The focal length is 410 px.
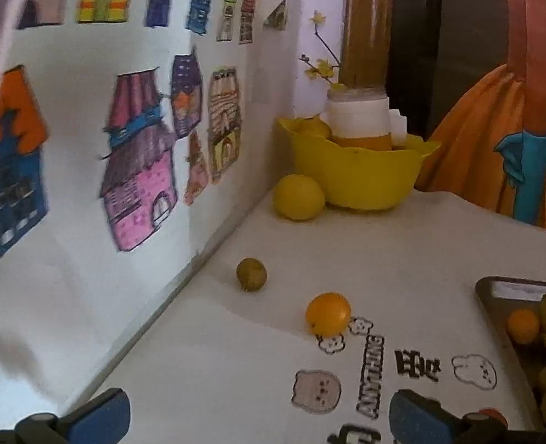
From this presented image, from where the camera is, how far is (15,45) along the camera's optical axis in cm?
13.5

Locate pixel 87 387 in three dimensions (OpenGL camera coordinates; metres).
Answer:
(-0.119, -0.101, -0.225)

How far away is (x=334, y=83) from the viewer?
0.53 m

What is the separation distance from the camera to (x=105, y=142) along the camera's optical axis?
8.37 inches

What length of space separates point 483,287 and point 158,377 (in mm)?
321

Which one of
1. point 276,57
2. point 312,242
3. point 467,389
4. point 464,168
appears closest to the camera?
point 467,389

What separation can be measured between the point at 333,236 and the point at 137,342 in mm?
263

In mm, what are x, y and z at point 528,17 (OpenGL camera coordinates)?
(527, 455, -654)

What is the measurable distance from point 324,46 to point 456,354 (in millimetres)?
497

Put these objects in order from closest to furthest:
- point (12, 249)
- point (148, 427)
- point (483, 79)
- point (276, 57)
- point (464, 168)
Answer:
point (12, 249) < point (148, 427) < point (276, 57) < point (483, 79) < point (464, 168)

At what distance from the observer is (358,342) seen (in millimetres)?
302

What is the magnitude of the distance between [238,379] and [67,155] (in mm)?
176

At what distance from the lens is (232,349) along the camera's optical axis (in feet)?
0.93

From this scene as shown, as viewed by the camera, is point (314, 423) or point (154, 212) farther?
point (154, 212)

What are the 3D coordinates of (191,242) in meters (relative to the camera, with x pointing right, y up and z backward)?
(-0.066, -0.016, -0.327)

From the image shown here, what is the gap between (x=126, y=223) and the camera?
24.6 centimetres

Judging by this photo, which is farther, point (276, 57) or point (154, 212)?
point (276, 57)

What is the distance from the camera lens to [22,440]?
0.07m

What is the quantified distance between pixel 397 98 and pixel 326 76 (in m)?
0.34

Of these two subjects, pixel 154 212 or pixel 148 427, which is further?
pixel 154 212

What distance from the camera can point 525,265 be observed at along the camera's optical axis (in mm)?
452

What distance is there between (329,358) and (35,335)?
20.0 centimetres

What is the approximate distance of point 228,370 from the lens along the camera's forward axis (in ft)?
0.86
